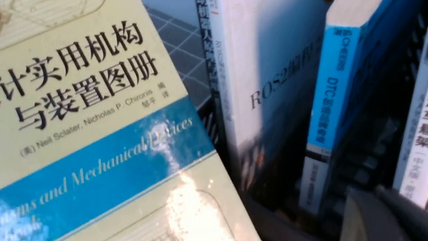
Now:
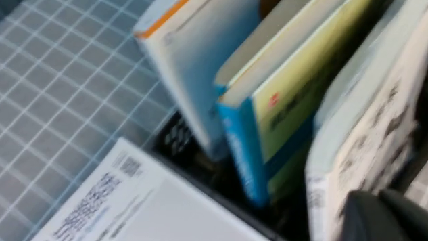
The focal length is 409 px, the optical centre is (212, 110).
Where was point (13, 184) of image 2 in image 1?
out of view
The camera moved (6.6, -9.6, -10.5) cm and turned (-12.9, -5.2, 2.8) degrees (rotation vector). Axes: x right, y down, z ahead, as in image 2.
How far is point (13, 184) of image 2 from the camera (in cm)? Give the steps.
Match in image 1: out of view, so can't triangulate
Depth by eye ≈ 56.6 cm
